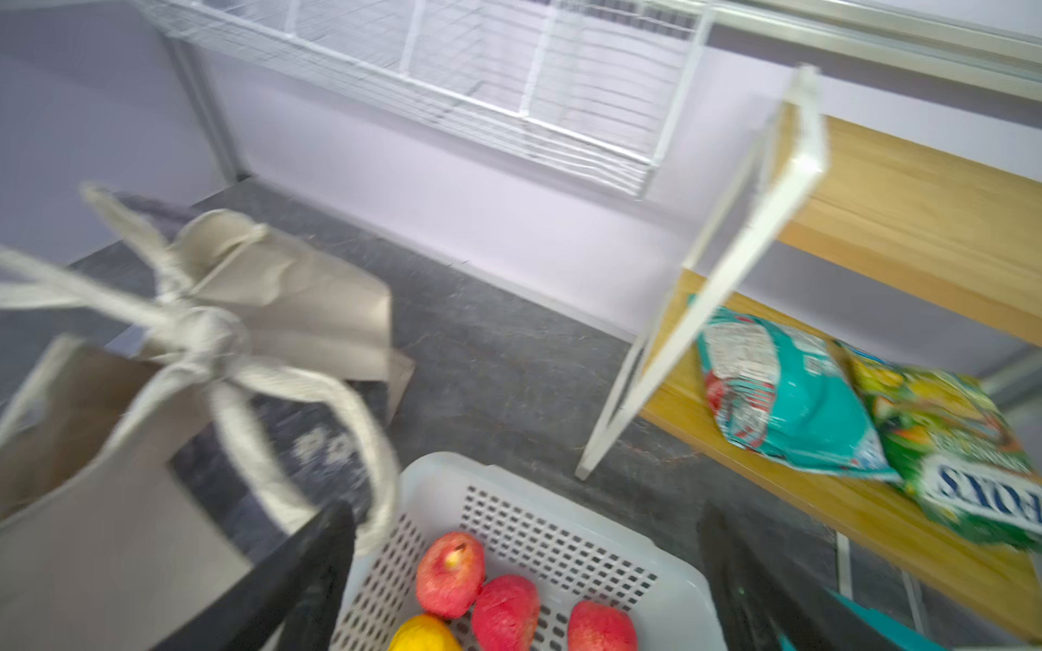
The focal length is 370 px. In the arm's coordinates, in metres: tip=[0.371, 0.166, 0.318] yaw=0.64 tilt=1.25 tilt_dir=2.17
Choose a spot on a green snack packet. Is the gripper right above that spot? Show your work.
Green snack packet: pixel (957, 457)
Where the gripper would land: (480, 645)
Gap right in the picture ≈ 0.333 m
Gap up in the picture ≈ 0.082 m
Picture right, in the arm's axes = (cos(yaw), sin(yaw)) = (cos(0.64), sin(0.64)) = (0.802, 0.597)
Picture up, in the arm's axes = (-sin(yaw), cos(yaw)) = (-0.597, 0.802)
Move = gap right × picture right + gap up × picture up = 0.333 × (0.802, 0.597) + 0.082 × (-0.597, 0.802) = (0.218, 0.265) m
New position = tip + move = (0.371, 0.166) + (0.218, 0.265) = (0.589, 0.431) m
Distance to move = √(0.218² + 0.265²) = 0.343 m
Lined up (within 0.02 m)? 0.343 ≥ 0.02, so no
